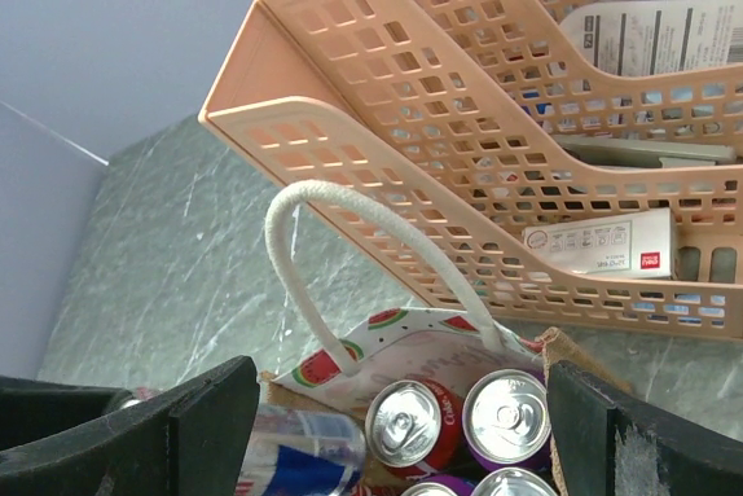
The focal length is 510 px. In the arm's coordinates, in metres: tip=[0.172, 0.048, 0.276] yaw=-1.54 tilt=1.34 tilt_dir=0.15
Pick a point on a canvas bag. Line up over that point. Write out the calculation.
Canvas bag: at (453, 349)
Where the gripper would land: (595, 467)
Offset right in the image ≈ -0.065 m
Offset up in the image ≈ 0.070 m
Image right, in the arm's axes = (cos(yaw), sin(yaw)) = (cos(-1.54), sin(-1.54)) = (0.031, -1.000)
Image up, in the arm's axes = (-sin(yaw), cos(yaw)) = (1.000, 0.031)
Move = offset right · image right + offset up · image up = -0.065 · (0.031, -1.000) + 0.070 · (1.000, 0.031) = (0.068, 0.067) m
Goal = tip + move = (0.172, 0.048) + (0.068, 0.067) = (0.240, 0.115) m
Length of the move = √(0.068² + 0.067²) = 0.095 m
Lined up before the move (within 0.02 m)? 0.095 ≥ 0.02, so no
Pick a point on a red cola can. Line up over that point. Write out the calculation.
Red cola can: at (413, 421)
Where the gripper would land: (595, 467)
Offset right in the image ≈ -0.084 m
Offset up in the image ≈ 0.020 m
Image right, in the arm's axes = (cos(yaw), sin(yaw)) = (cos(-1.54), sin(-1.54)) = (0.031, -1.000)
Image up, in the arm's axes = (-sin(yaw), cos(yaw)) = (1.000, 0.031)
Move = offset right · image right + offset up · image up = -0.084 · (0.031, -1.000) + 0.020 · (1.000, 0.031) = (0.017, 0.085) m
Goal = tip + move = (0.172, 0.048) + (0.017, 0.085) = (0.189, 0.133) m
Length of the move = √(0.017² + 0.085²) = 0.087 m
Lined up before the move (within 0.02 m)? 0.087 ≥ 0.02, so no
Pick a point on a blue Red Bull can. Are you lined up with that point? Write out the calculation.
Blue Red Bull can: at (303, 456)
Where the gripper would land: (595, 467)
Offset right in the image ≈ -0.119 m
Offset up in the image ≈ -0.006 m (measured in the arm's xy plane; from this camera angle, the point appears above the landing spot)
Image right, in the arm's axes = (cos(yaw), sin(yaw)) = (cos(-1.54), sin(-1.54)) = (0.031, -1.000)
Image up, in the arm's axes = (-sin(yaw), cos(yaw)) = (1.000, 0.031)
Move = offset right · image right + offset up · image up = -0.119 · (0.031, -1.000) + (-0.006) · (1.000, 0.031) = (-0.010, 0.119) m
Goal = tip + move = (0.172, 0.048) + (-0.010, 0.119) = (0.162, 0.167) m
Length of the move = √((-0.010)² + 0.119²) = 0.119 m
Lined up (within 0.02 m)? 0.119 ≥ 0.02, so no
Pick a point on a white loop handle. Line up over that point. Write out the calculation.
White loop handle: at (312, 191)
Where the gripper would land: (595, 467)
Offset right in the image ≈ -0.064 m
Offset up in the image ≈ 0.098 m
Image right, in the arm's axes = (cos(yaw), sin(yaw)) = (cos(-1.54), sin(-1.54)) = (0.031, -1.000)
Image up, in the arm's axes = (-sin(yaw), cos(yaw)) = (1.000, 0.031)
Move = offset right · image right + offset up · image up = -0.064 · (0.031, -1.000) + 0.098 · (1.000, 0.031) = (0.096, 0.067) m
Goal = tip + move = (0.172, 0.048) + (0.096, 0.067) = (0.268, 0.115) m
Length of the move = √(0.096² + 0.067²) = 0.117 m
Lined up before the move (within 0.02 m)? 0.117 ≥ 0.02, so no
